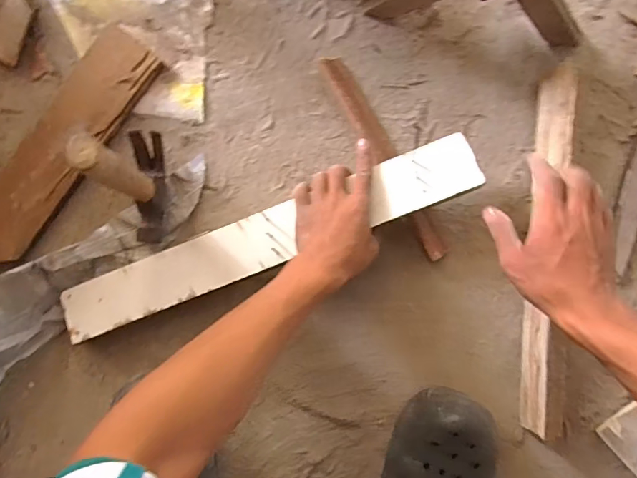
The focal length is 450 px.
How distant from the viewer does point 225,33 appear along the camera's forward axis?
1.910 ft

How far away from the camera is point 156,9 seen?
583 mm

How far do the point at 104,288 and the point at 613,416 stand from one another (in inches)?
24.63

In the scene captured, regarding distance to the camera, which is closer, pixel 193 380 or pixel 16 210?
pixel 193 380

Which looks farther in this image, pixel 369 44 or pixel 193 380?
pixel 369 44

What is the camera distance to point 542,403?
0.50 m

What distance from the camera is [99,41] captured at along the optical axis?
563 millimetres

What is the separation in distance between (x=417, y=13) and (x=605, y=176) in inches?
12.00

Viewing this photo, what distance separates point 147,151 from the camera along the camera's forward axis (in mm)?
543

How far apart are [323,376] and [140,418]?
0.30 metres

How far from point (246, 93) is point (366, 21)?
174 mm

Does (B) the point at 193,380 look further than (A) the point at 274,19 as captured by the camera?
No

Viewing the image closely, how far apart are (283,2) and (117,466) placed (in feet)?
1.81

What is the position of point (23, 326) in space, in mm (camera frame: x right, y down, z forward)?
(-357, 106, 528)

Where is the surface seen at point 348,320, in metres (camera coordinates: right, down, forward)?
(0.036, 0.103, 0.553)

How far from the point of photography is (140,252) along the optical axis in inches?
21.72

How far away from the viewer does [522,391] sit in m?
0.53

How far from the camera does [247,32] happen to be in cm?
58.2

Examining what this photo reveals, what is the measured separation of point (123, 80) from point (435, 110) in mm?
388

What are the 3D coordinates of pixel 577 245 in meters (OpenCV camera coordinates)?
(0.216, 0.007, 0.381)

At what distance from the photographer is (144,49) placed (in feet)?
1.87
